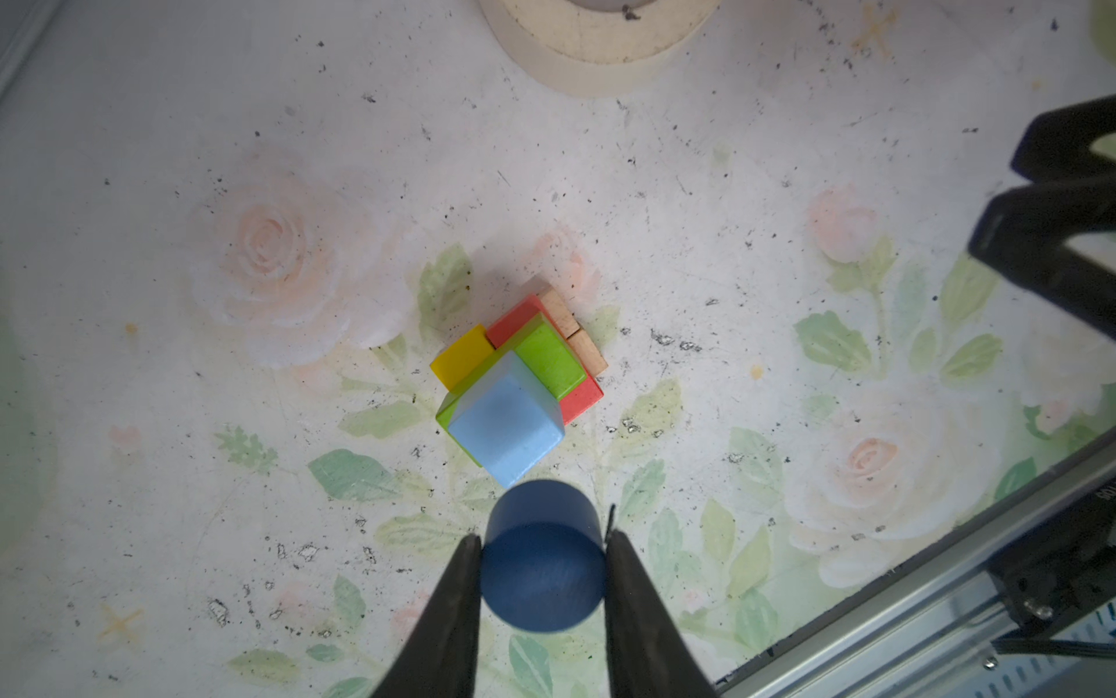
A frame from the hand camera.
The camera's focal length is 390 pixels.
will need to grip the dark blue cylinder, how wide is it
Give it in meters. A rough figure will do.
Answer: 0.03m
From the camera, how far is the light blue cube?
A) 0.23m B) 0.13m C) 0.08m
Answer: B)
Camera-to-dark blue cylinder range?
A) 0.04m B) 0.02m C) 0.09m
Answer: C)
